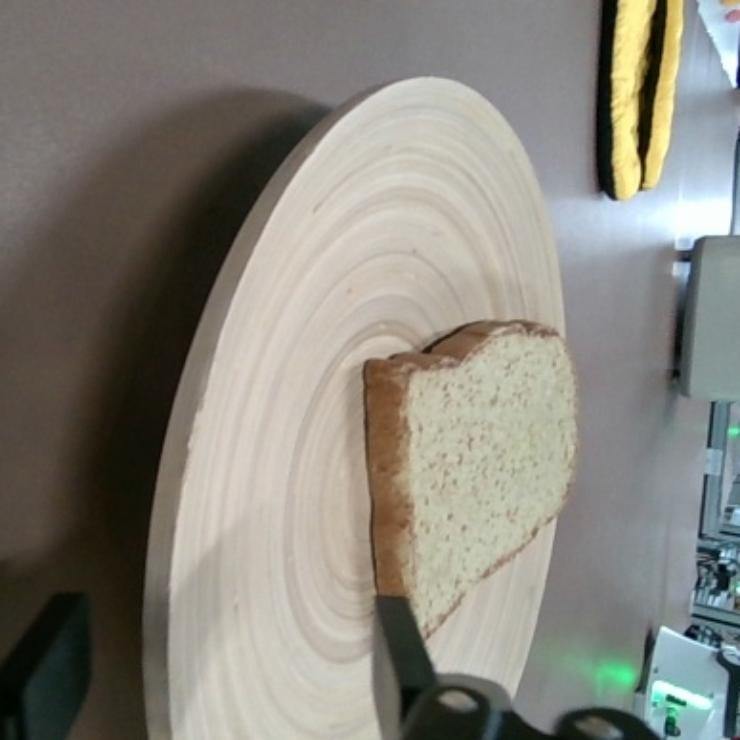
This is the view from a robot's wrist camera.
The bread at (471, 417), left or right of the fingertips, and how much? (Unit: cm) 9.3 to the right
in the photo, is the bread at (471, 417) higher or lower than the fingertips higher
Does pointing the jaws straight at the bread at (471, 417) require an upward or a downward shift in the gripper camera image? up
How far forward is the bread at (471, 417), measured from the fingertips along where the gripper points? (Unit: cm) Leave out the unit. 15.5
